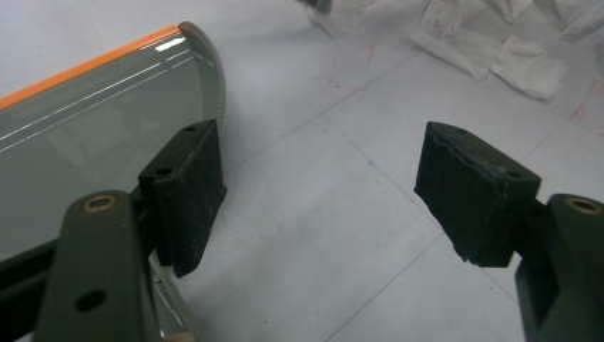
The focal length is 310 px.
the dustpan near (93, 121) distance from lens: 18.1 centimetres.
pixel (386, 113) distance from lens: 18.5 centimetres.
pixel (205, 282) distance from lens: 13.8 centimetres.
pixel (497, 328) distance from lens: 12.8 centimetres.
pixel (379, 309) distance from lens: 13.2 centimetres.
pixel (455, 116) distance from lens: 18.3 centimetres.
